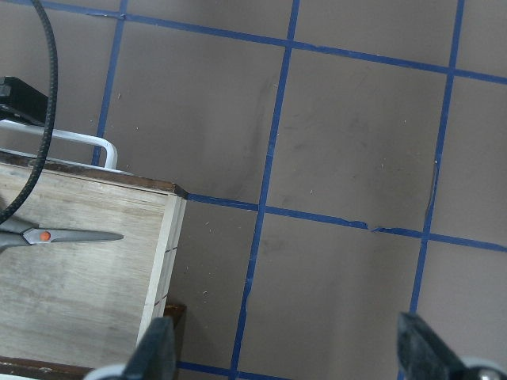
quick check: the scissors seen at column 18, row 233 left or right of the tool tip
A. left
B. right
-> A
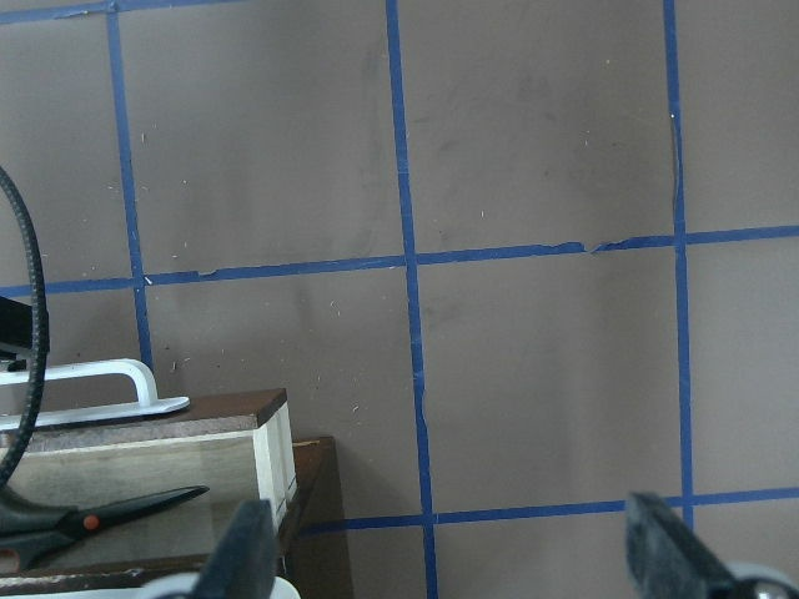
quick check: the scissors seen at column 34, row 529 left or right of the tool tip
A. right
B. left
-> B
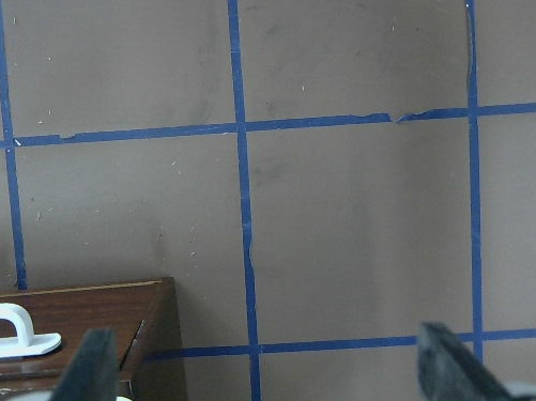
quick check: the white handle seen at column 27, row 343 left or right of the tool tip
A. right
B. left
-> B
